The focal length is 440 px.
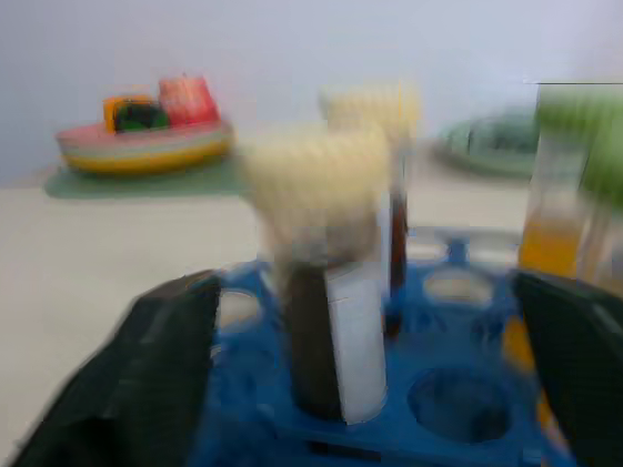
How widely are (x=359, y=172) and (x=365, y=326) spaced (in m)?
0.035

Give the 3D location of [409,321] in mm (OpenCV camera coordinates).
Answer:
(34, 31, 154)

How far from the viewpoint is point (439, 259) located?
0.189 meters

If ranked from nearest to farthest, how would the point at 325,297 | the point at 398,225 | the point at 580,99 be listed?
the point at 325,297
the point at 580,99
the point at 398,225

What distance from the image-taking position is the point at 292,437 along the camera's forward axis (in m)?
0.108

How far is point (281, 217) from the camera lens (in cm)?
8.7

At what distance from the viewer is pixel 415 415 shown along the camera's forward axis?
11.5 centimetres

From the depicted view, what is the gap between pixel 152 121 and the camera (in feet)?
1.628

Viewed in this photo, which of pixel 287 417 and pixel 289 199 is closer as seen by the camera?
pixel 289 199

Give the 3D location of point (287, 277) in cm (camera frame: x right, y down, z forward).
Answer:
(-0.5, 1.0, 9.6)

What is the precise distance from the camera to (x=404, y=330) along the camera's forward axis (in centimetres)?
14.9

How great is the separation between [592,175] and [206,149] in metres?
0.476

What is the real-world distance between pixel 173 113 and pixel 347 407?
502 millimetres

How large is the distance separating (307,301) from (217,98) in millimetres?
558

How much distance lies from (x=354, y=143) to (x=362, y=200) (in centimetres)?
1.1

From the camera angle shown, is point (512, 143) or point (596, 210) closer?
point (596, 210)

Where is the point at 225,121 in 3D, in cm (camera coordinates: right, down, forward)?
(-10.8, -14.3, 56.9)

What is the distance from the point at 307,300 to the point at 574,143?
85 millimetres

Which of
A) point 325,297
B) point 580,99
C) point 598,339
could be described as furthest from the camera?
point 580,99

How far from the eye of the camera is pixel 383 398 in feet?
0.365

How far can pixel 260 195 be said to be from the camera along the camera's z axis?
0.285 ft

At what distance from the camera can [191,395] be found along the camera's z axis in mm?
78

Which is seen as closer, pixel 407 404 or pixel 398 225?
pixel 407 404
